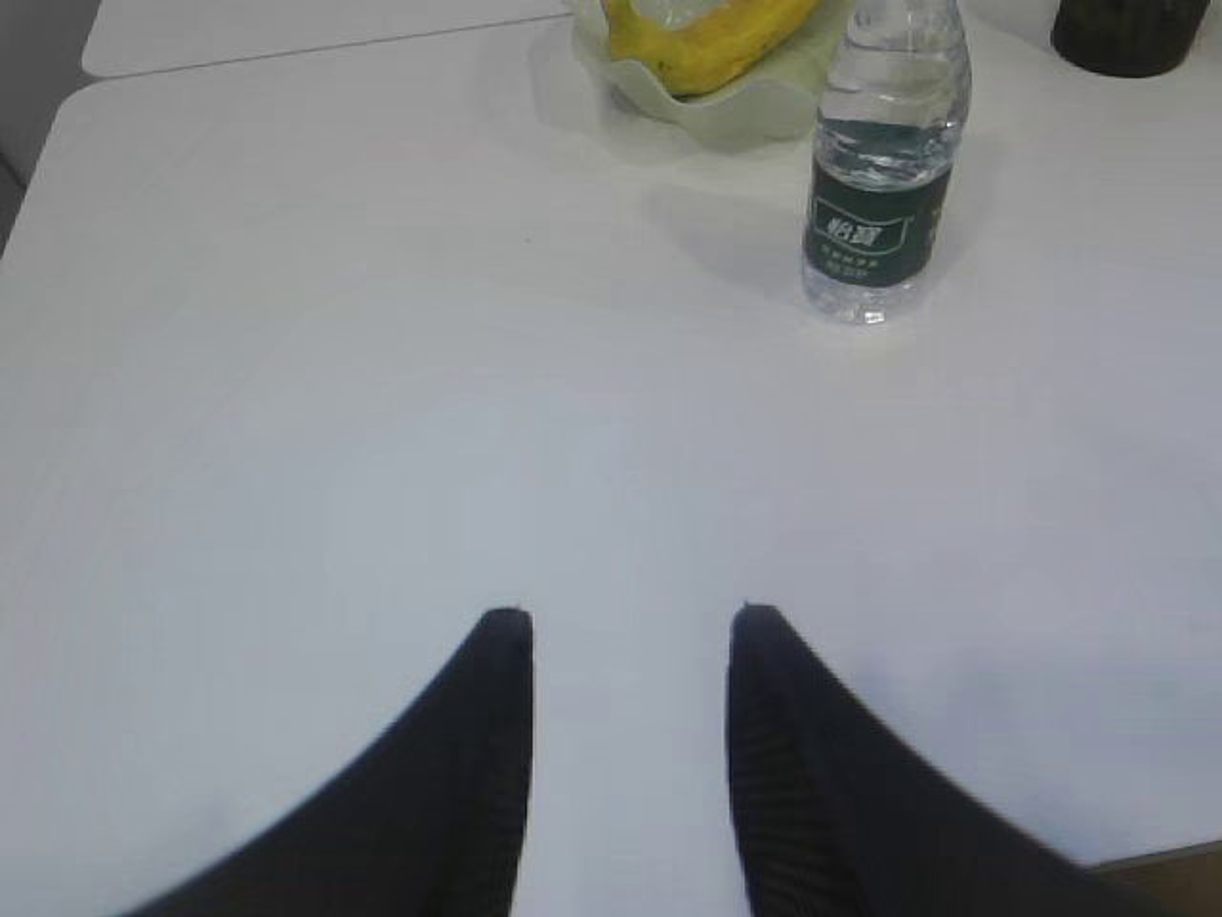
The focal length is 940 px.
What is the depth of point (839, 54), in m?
0.373
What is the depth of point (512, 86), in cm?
60.5
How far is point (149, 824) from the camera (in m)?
0.333
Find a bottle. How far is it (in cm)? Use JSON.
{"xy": [879, 172], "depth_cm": 38.9}
